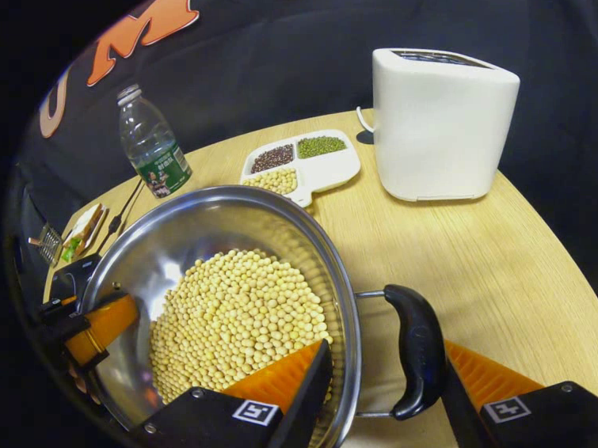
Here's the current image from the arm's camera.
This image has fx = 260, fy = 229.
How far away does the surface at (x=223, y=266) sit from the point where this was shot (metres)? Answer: ~0.229m.
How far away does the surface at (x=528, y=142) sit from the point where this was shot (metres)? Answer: ~0.414m.
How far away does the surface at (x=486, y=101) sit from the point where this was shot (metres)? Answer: ~0.135m.
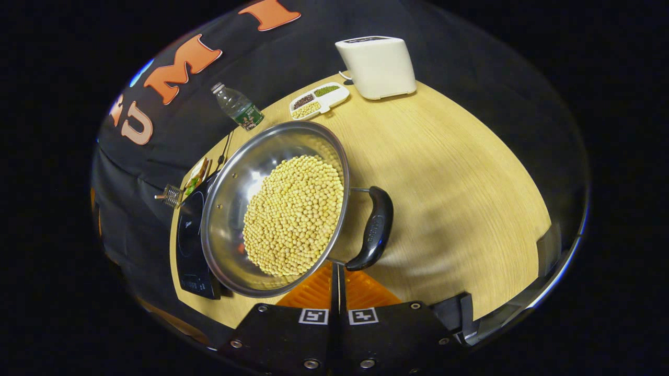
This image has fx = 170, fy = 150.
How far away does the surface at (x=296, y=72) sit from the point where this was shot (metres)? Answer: ~0.468m.
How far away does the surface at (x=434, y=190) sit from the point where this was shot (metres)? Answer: ~0.177m.
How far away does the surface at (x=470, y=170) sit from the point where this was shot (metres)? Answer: ~0.164m.
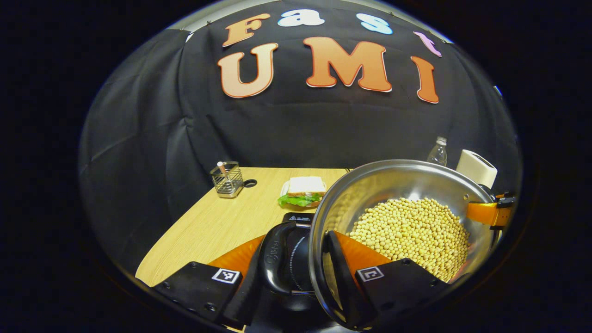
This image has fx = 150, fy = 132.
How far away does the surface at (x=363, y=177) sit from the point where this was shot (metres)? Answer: ~0.181m.
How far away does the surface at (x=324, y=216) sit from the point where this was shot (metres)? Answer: ~0.131m.
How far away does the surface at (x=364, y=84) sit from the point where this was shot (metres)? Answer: ~0.453m.
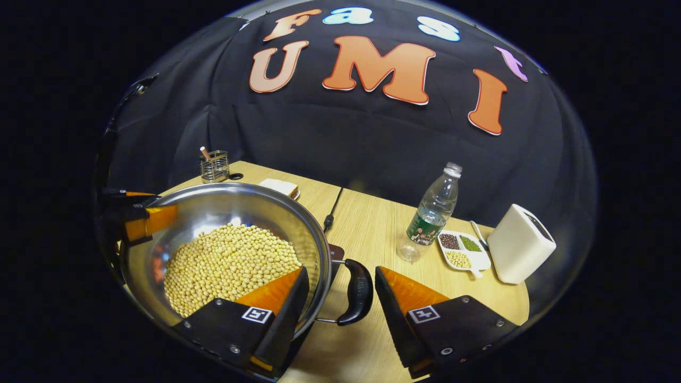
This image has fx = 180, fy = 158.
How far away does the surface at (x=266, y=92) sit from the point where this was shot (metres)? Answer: ~0.486m.
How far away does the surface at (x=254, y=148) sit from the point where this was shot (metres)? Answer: ~0.621m.
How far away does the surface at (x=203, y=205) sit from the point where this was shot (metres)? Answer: ~0.196m.
